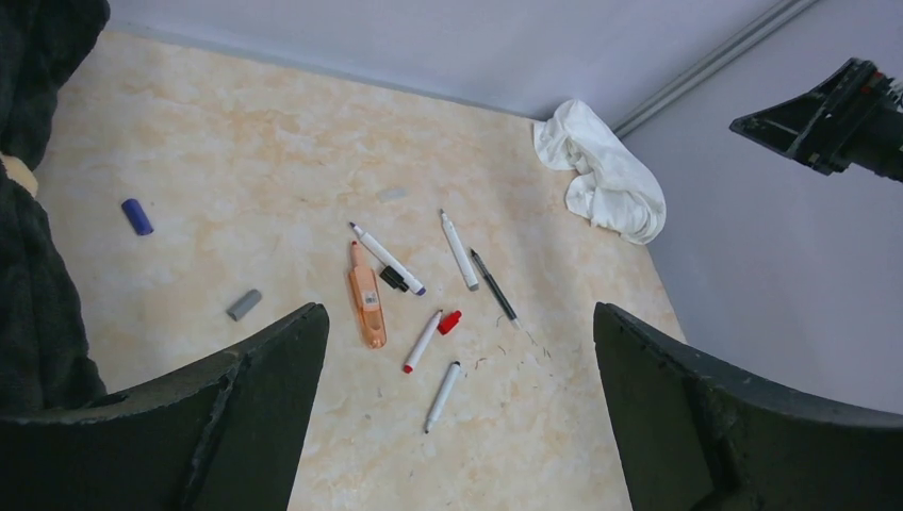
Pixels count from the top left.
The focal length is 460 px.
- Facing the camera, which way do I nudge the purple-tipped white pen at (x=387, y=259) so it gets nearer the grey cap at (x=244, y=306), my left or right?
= right
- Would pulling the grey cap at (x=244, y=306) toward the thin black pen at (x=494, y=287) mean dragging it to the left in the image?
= no
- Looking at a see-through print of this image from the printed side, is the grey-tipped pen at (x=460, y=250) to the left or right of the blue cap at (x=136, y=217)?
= right
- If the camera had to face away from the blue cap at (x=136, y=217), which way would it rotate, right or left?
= right
